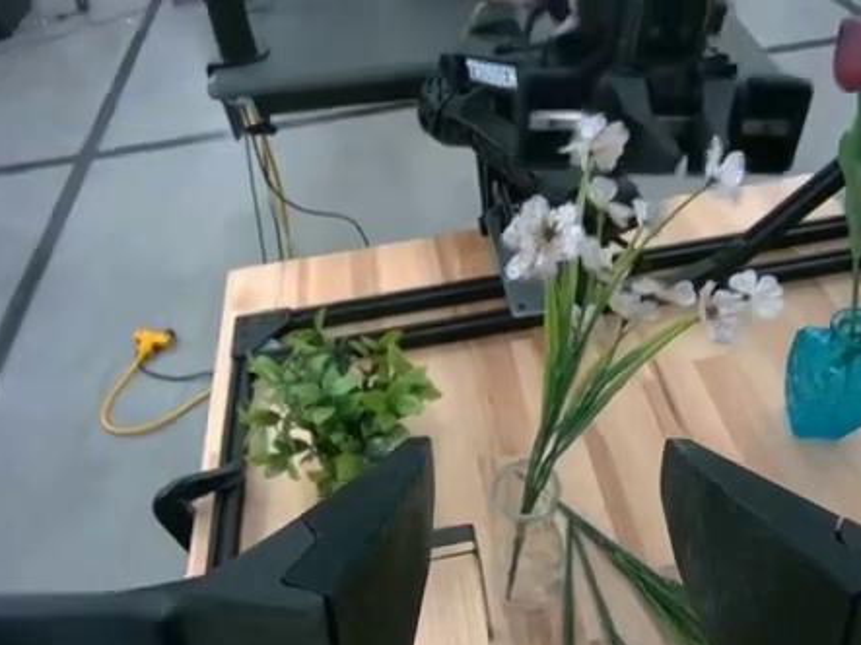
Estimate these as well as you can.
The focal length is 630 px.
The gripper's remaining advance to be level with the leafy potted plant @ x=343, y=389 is 32.2 cm.
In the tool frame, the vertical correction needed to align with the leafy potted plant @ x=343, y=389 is 12.2 cm down.
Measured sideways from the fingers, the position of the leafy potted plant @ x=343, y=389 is 12.0 cm to the left.
